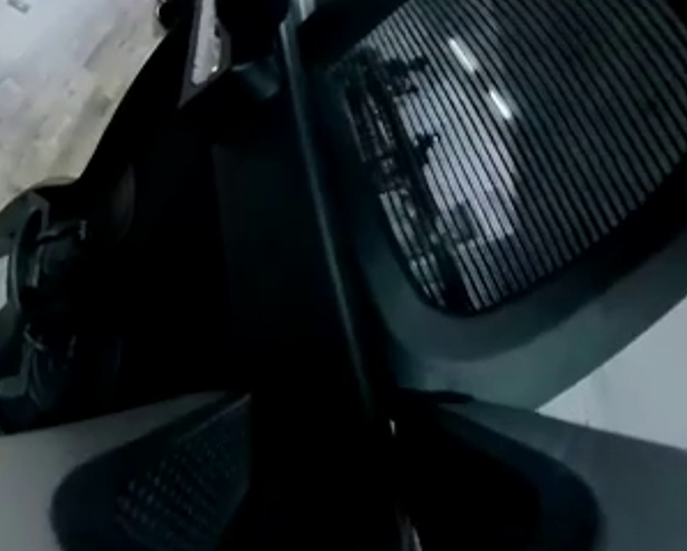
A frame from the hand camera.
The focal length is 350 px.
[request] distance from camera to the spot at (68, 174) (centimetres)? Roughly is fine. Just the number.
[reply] 93
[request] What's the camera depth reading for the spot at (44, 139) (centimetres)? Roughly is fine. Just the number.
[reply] 86
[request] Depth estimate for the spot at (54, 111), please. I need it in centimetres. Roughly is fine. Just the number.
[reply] 90
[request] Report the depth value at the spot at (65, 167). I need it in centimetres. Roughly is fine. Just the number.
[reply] 93
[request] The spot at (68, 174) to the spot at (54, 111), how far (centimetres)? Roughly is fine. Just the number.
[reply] 25
